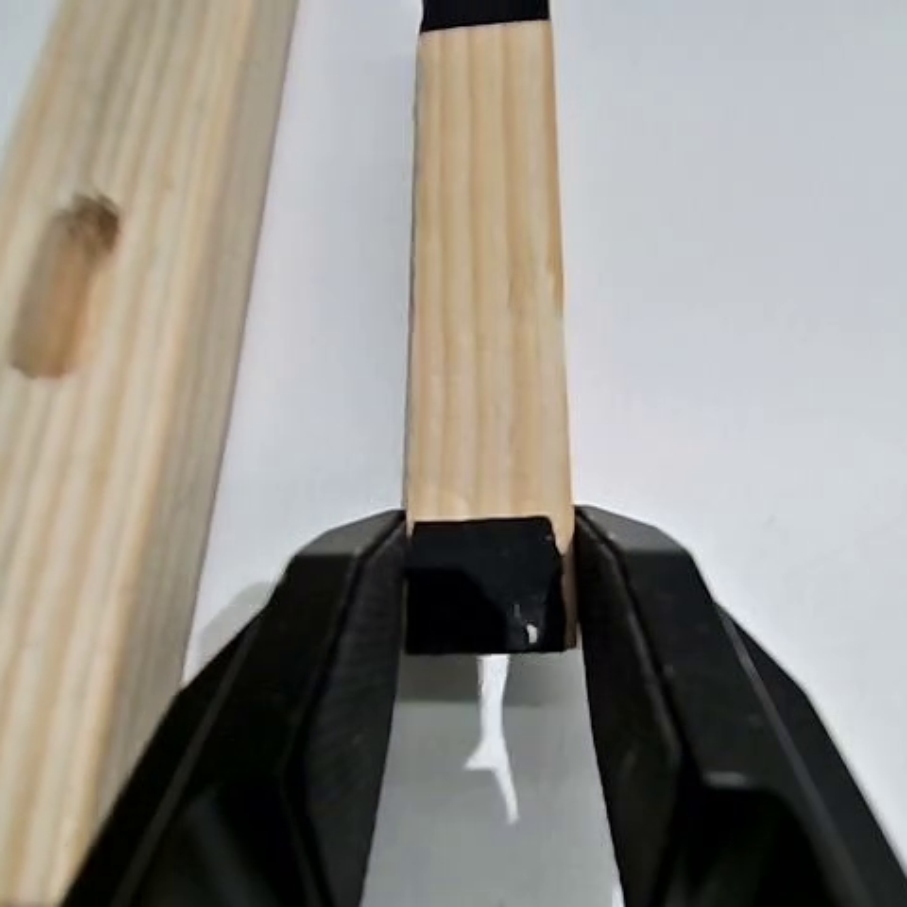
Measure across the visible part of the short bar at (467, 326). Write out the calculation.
Physical size ~ 2.8 cm
Edge pixels: (410, 327), (561, 325)
Apparent size = sqrt((561 - 410)**2 + (327 - 325)**2) = 151 px
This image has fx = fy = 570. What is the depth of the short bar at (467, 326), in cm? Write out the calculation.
Distance from the camera = focal length * physical size / apparent size = 570 * 2.8 / 151 = 10.6 cm
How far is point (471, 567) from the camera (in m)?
0.092
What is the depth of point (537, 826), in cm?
8.8
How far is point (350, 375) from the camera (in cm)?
11.0
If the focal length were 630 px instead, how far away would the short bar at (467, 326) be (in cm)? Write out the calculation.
Distance from the camera = focal length * physical size / apparent size = 630 * 2.8 / 151 = 11.7 cm
